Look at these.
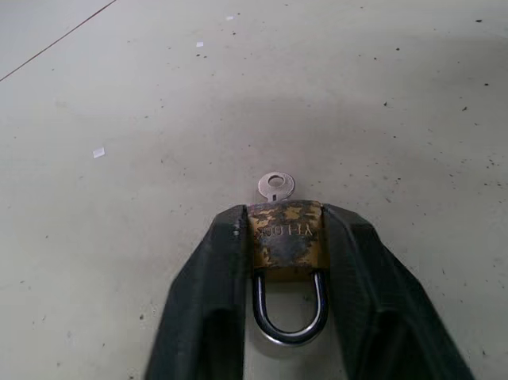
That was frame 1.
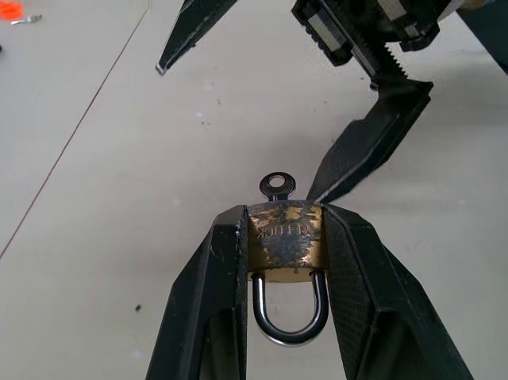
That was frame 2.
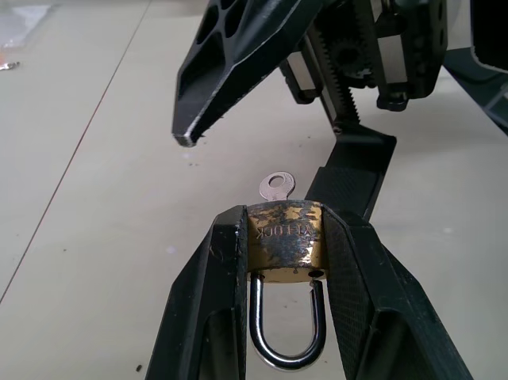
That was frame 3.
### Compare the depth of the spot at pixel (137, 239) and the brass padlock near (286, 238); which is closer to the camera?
brass padlock near (286, 238)

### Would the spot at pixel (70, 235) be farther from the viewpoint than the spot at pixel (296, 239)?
yes

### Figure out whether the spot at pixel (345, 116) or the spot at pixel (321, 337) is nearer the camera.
spot at pixel (321, 337)

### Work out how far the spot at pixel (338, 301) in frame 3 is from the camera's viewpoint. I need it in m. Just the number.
0.078

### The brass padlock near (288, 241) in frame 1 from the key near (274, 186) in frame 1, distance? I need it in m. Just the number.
0.029

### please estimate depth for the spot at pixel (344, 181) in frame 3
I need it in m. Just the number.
0.124

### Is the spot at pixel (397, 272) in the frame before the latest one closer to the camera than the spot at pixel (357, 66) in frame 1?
yes

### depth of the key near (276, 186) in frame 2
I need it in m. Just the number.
0.110

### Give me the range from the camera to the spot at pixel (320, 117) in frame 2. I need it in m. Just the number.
0.251

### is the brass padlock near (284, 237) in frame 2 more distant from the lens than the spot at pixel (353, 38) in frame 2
no

